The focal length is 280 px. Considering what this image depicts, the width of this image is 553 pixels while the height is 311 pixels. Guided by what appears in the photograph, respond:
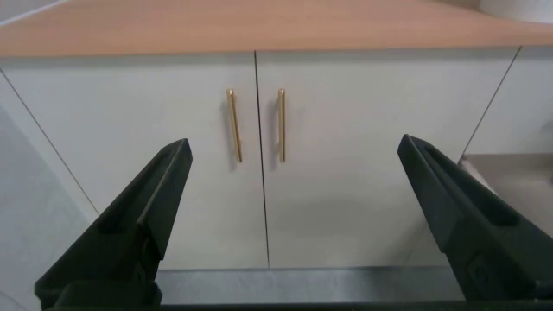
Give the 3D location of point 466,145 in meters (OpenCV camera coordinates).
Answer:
(0.341, -0.022, 0.496)

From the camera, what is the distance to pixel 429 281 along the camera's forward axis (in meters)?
0.843

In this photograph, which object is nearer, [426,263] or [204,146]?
[204,146]

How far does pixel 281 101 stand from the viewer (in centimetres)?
40.8

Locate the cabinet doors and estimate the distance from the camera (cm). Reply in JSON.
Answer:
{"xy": [346, 173], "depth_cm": 52.9}

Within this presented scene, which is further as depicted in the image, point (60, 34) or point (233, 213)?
point (233, 213)

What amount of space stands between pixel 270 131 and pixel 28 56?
34.6cm

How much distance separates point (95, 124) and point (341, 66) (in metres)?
0.386

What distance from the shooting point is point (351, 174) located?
0.531 metres

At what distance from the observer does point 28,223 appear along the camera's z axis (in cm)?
49.0

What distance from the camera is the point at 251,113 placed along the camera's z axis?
0.432m

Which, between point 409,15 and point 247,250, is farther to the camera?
point 247,250

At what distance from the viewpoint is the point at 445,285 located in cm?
83.8

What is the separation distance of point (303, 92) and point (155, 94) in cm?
21.5

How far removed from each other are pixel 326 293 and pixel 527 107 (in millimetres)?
657

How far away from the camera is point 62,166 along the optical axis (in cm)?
51.8

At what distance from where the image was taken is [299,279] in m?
0.844

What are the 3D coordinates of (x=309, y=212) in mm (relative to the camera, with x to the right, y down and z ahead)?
(74, 118, 605)
